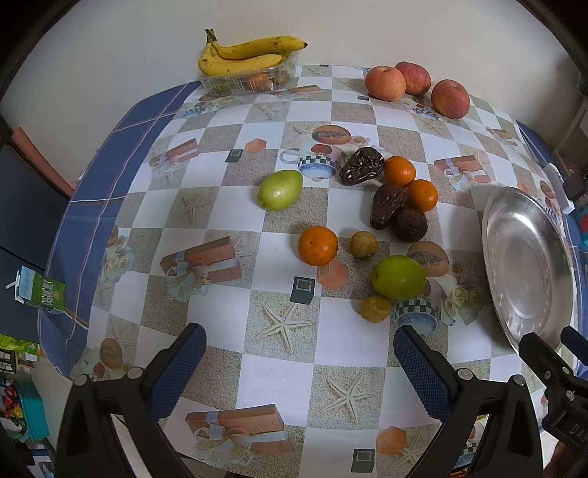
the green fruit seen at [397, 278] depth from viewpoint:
173 mm
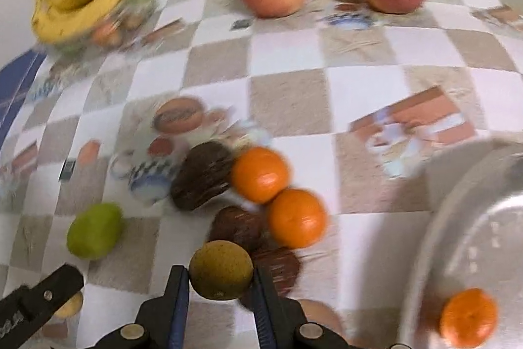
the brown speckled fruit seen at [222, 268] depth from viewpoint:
118 mm
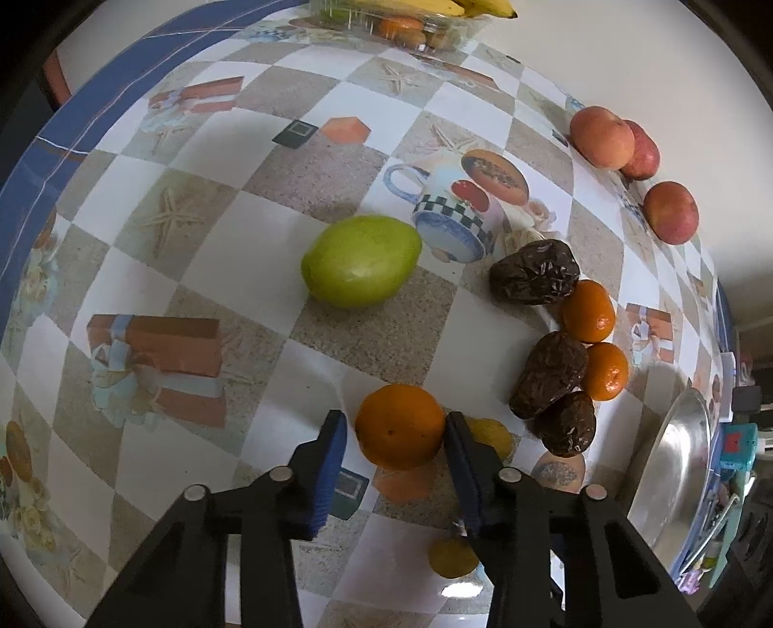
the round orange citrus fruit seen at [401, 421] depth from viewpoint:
107 mm
